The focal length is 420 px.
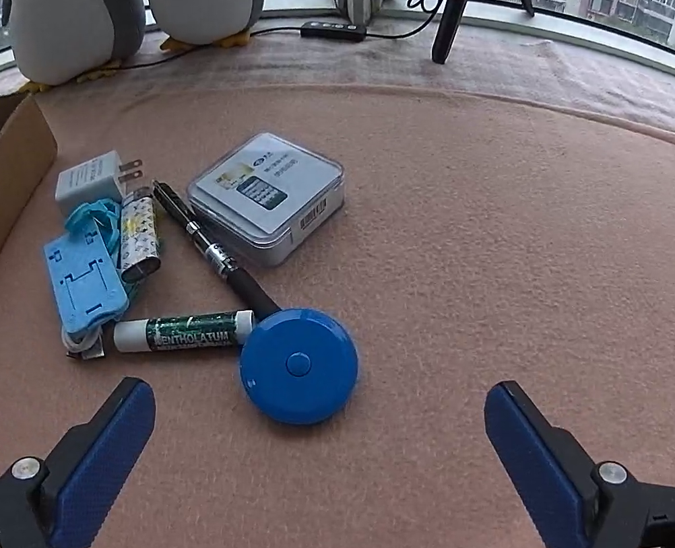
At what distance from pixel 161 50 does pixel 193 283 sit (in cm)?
34.9

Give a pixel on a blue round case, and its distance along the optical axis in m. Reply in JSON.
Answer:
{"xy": [300, 367], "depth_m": 0.170}

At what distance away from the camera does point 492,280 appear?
8.42 inches

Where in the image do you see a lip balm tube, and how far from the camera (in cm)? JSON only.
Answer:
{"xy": [182, 331], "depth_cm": 18.3}

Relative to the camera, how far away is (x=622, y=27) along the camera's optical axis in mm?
402

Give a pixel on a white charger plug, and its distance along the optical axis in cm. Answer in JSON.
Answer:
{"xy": [92, 183], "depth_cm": 23.5}

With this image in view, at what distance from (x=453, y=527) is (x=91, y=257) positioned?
0.727ft

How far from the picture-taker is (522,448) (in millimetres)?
86

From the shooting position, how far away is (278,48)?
0.378m

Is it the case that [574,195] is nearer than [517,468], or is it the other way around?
[517,468]

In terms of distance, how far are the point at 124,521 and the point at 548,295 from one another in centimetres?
24.0

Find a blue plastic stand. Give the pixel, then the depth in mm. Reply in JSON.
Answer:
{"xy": [84, 284], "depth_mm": 186}

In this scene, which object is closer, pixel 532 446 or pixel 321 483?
pixel 532 446

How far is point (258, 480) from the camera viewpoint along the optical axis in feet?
0.522

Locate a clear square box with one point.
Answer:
[267,198]

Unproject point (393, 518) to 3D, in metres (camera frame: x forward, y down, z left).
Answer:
(0.149, 0.100, -0.024)

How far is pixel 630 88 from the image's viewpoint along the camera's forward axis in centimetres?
35.6

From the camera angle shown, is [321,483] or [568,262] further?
[568,262]

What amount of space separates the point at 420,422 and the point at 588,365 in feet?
0.313

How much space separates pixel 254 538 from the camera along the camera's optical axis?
14.4 cm

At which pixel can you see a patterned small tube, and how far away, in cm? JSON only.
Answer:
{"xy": [139, 237], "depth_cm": 20.6}

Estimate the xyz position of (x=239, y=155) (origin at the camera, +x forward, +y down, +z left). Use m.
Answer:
(0.238, -0.071, 0.058)

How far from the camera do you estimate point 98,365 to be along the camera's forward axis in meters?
0.187
